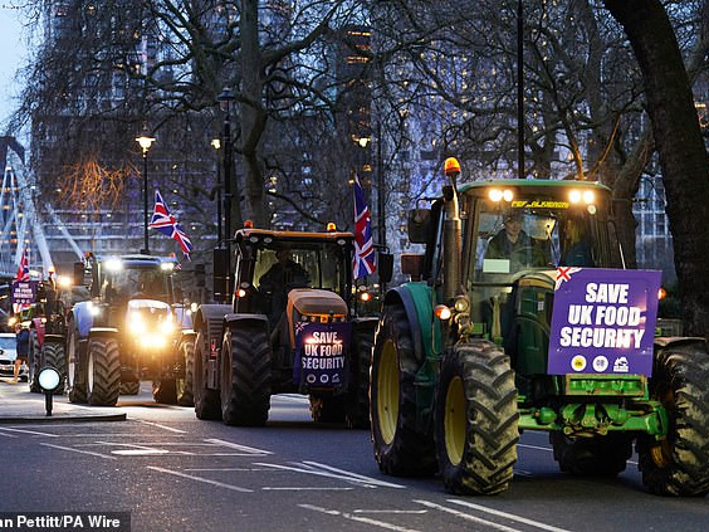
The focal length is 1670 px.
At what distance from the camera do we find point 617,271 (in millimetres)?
14427

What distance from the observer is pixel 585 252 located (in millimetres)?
15762

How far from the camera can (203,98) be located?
4646 centimetres

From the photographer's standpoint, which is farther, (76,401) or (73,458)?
(76,401)

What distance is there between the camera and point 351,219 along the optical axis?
52.1 meters

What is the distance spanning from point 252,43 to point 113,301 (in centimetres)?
1409

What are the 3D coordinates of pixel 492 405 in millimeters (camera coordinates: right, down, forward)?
(1121, 1137, 13604)

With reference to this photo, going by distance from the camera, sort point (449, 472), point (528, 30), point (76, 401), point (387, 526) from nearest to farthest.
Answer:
point (387, 526) < point (449, 472) < point (76, 401) < point (528, 30)

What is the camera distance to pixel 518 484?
49.5ft

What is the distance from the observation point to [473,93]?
4247 cm

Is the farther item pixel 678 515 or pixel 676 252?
pixel 676 252

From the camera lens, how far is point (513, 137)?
1842 inches

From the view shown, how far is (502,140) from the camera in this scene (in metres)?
47.4

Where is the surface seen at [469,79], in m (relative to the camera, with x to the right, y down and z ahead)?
(2.86, -4.62, 41.47)

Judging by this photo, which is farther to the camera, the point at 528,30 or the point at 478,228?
the point at 528,30

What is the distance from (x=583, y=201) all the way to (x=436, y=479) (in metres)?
2.98

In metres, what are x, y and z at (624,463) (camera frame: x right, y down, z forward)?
(2.63, 1.92, 16.27)

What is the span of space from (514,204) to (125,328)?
708 inches

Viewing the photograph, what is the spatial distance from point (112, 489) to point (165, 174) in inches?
1616

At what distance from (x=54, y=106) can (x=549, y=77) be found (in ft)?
40.2

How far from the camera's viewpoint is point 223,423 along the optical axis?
2508cm

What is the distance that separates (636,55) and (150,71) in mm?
21838

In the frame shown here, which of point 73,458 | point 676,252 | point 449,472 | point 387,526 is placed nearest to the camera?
point 387,526
